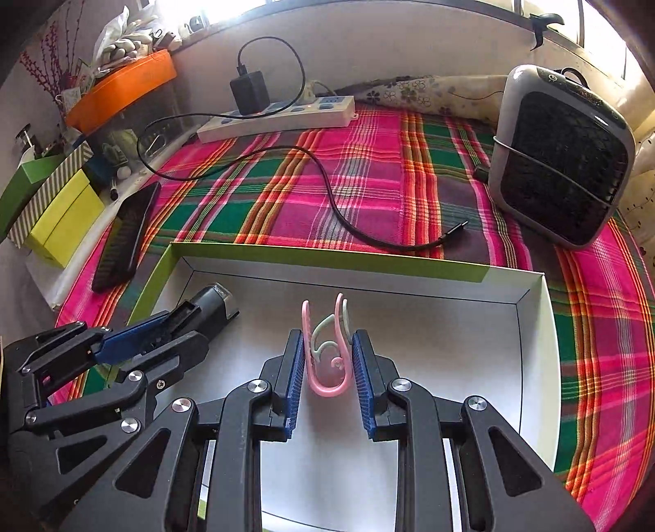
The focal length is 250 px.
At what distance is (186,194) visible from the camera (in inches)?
10.16

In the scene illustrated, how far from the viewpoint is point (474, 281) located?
118 millimetres

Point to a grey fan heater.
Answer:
(565,160)

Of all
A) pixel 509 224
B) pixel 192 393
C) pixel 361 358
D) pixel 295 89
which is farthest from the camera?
pixel 295 89

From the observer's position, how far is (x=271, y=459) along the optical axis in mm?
104

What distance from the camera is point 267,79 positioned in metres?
0.352

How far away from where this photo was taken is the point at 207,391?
128 mm

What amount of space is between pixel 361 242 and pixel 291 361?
0.105 m

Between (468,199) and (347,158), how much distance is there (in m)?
0.127

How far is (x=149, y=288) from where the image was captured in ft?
0.455

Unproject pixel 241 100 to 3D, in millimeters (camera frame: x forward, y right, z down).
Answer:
(299, -127, -262)

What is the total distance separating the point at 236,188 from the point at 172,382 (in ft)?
0.665

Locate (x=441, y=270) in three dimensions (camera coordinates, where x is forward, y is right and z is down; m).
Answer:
(0.119, 0.059, -0.002)

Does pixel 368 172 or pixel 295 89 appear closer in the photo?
pixel 368 172

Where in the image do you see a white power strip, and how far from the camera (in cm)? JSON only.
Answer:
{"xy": [278, 117], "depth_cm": 29.7}

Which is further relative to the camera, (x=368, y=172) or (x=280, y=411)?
(x=368, y=172)

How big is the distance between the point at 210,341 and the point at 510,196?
0.238 meters

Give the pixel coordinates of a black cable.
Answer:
(331, 198)

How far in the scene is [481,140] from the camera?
24.9 cm

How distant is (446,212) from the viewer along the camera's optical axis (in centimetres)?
18.2
